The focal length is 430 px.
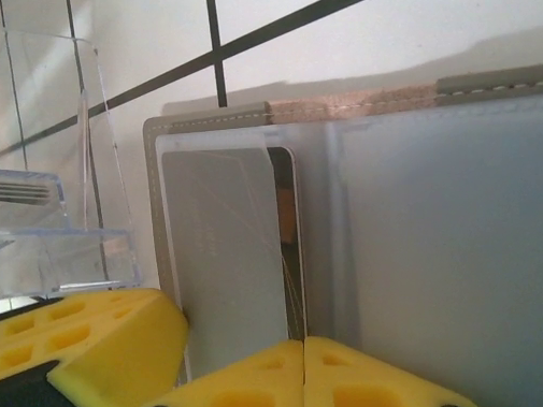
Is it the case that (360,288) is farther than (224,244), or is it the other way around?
(224,244)

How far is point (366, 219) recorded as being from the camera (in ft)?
0.284

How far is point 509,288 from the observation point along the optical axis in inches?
2.65

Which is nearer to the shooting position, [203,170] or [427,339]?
[427,339]

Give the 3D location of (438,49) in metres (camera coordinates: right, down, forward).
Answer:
(0.031, -0.028, 0.076)

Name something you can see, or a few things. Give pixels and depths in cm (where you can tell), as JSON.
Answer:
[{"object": "clear acrylic tiered stand", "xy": [49, 212]}, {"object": "grey card", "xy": [220, 255], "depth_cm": 11.9}]

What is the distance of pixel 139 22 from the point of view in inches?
5.93

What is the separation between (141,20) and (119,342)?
0.106 meters

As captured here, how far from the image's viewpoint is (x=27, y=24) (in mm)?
234

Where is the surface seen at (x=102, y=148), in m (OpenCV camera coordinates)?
(-0.071, -0.023, 0.183)

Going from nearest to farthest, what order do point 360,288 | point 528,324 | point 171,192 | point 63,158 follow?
point 528,324
point 360,288
point 171,192
point 63,158

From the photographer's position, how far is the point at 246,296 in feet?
0.373

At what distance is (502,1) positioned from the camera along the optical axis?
6.8 cm

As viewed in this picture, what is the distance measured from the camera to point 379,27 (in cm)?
8.4

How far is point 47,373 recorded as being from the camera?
0.096 metres

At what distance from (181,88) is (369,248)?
84mm

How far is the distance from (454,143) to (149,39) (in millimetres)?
114

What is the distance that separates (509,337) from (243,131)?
0.076m
